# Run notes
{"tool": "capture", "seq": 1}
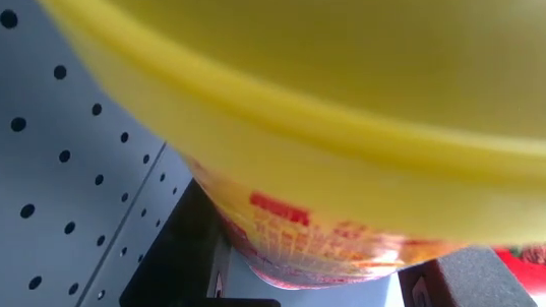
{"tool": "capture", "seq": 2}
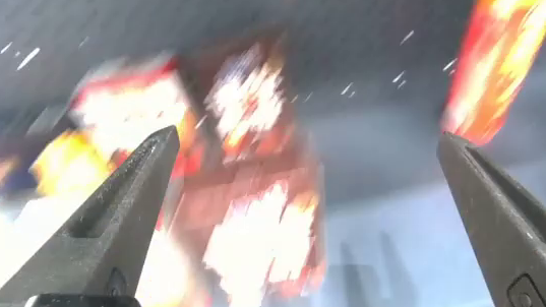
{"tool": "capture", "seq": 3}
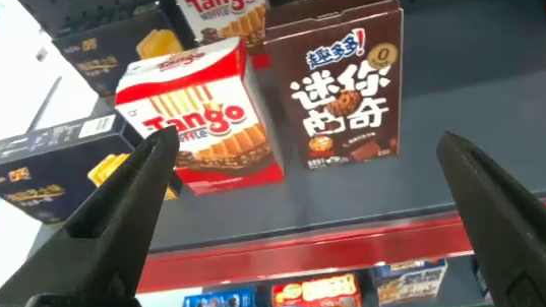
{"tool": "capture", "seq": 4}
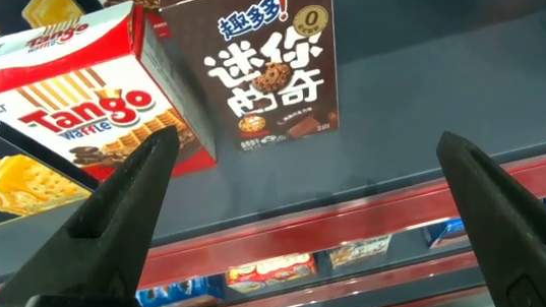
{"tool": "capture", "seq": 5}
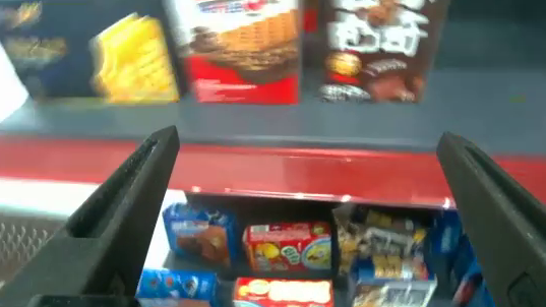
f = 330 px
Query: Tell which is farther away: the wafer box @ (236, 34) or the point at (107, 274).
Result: wafer box @ (236, 34)
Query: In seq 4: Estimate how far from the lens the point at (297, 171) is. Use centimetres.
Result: 27.5
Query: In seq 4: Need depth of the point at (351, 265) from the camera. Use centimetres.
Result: 61.2
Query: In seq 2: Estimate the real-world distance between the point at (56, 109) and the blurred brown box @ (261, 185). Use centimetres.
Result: 29.0
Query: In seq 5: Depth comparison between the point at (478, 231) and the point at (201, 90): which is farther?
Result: point at (201, 90)
